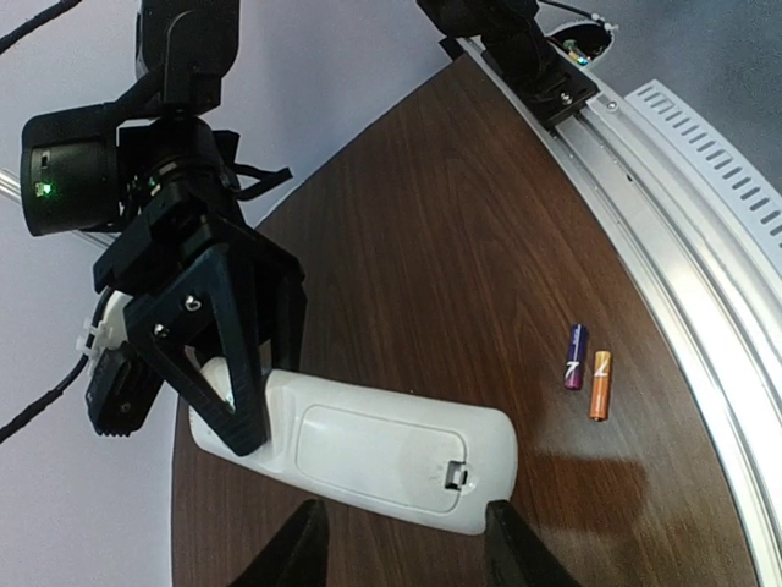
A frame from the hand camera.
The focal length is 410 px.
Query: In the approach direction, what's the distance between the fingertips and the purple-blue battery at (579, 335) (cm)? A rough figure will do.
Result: 16 cm
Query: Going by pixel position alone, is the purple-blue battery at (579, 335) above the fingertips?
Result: yes
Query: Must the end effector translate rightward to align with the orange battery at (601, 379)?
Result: yes
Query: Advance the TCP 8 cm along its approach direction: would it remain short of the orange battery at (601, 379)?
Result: yes
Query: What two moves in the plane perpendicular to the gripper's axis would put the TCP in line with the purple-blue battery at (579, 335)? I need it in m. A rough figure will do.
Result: 0.12 m to the right and 0.04 m down
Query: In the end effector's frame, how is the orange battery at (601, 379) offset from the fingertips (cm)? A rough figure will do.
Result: 12 cm to the right, 5 cm down and 13 cm forward
